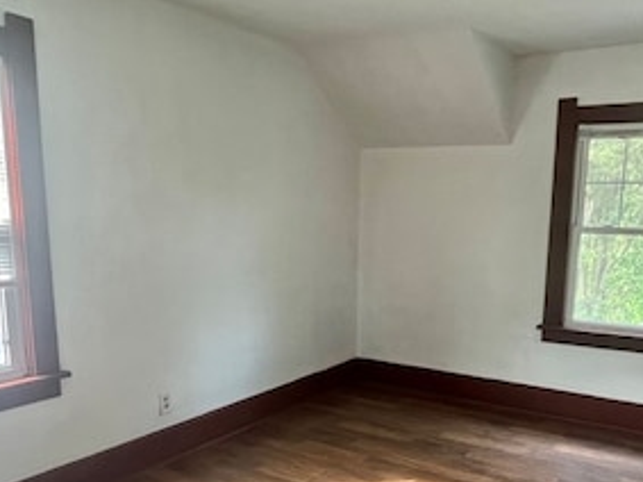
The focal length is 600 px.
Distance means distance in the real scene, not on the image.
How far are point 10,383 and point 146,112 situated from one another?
56.4 inches

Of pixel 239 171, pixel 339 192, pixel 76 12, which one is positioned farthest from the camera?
pixel 339 192

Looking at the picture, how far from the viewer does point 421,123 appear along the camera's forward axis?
4240mm

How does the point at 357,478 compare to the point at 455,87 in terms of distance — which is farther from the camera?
the point at 455,87

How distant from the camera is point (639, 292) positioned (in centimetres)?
366

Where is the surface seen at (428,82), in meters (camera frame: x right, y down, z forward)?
(0.68, -0.95, 3.86)

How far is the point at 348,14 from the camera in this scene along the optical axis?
3.37 m

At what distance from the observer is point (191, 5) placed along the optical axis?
11.0 ft

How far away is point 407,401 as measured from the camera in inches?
171

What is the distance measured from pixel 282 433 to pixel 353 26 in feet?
7.99

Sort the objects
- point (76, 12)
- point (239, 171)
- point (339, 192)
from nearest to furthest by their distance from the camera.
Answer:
point (76, 12)
point (239, 171)
point (339, 192)

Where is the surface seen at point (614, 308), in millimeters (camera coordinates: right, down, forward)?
(1915, 443, 3752)

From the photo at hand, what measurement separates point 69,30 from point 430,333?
300 cm

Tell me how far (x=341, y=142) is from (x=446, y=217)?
3.12 feet

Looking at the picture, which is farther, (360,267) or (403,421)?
(360,267)

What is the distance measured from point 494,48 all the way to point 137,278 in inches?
95.3

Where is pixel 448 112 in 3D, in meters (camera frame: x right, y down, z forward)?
(0.85, -0.81, 4.03)

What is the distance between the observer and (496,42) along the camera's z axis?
367 centimetres

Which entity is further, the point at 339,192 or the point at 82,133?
the point at 339,192

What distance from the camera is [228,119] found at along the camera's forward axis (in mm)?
3631

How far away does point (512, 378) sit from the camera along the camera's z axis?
13.4 ft

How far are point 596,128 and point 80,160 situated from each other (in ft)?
9.76

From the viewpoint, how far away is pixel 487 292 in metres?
4.23
